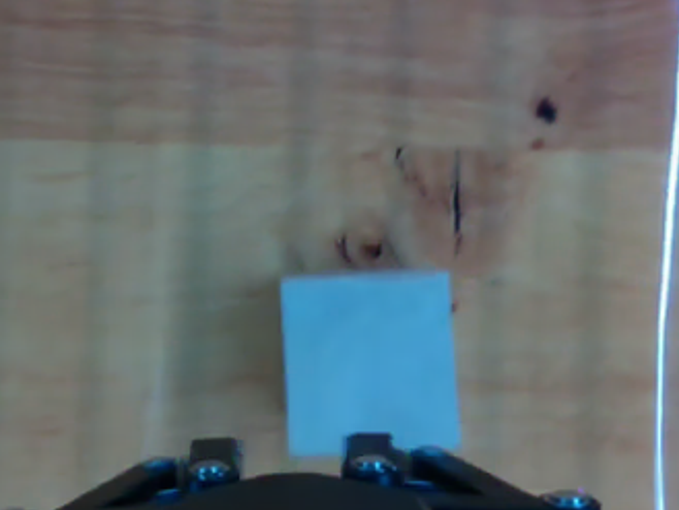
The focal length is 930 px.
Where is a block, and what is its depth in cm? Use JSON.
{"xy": [364, 321], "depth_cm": 31.8}
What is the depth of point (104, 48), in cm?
37.9
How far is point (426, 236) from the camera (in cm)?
38.1
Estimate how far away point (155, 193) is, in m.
0.378
